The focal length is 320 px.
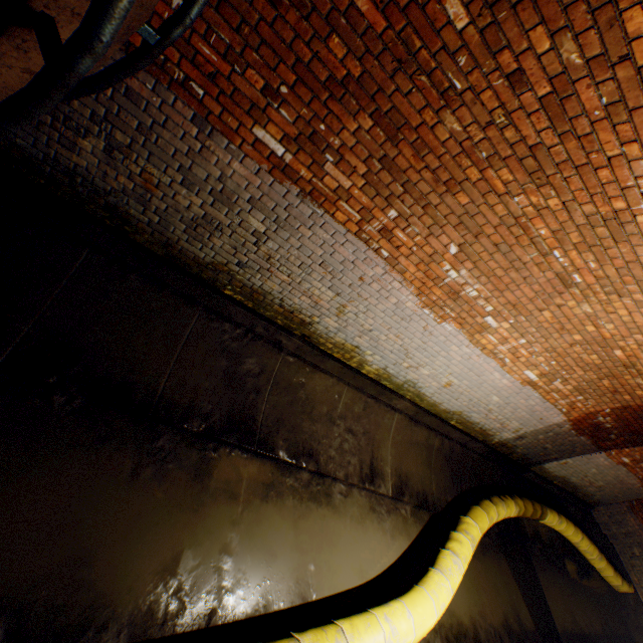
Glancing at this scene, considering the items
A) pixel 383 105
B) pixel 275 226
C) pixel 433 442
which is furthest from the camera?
pixel 433 442

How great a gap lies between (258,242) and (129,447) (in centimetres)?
239

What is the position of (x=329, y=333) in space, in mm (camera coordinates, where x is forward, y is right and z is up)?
(4496, 105, -162)

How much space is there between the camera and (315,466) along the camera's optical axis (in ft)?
14.1

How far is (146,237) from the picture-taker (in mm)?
3441

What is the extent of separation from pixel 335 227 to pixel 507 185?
1551mm

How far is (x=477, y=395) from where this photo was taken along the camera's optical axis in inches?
220

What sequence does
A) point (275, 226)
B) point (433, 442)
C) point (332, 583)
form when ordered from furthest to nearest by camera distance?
point (433, 442)
point (332, 583)
point (275, 226)

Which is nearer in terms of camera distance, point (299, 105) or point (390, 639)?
point (299, 105)

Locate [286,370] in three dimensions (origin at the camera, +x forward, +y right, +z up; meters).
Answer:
(4.51, -0.49, -0.68)

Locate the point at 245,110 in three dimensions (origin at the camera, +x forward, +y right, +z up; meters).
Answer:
(2.54, -0.60, 1.67)

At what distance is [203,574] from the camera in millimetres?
2955

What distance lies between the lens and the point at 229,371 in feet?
13.2

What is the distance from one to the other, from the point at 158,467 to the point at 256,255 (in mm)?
2375

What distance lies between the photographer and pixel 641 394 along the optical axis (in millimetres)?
5082

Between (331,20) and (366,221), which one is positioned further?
(366,221)

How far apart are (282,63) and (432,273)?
2.44 meters

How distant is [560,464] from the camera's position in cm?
782

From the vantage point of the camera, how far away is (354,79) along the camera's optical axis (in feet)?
7.57

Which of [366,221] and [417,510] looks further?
[417,510]

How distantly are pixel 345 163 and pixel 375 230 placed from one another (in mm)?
748

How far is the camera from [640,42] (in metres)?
1.59

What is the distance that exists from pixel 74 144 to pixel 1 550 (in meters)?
3.17
